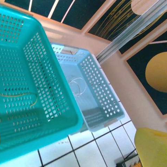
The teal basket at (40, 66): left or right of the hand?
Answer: left
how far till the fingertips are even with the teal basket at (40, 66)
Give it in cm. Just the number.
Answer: 30.0
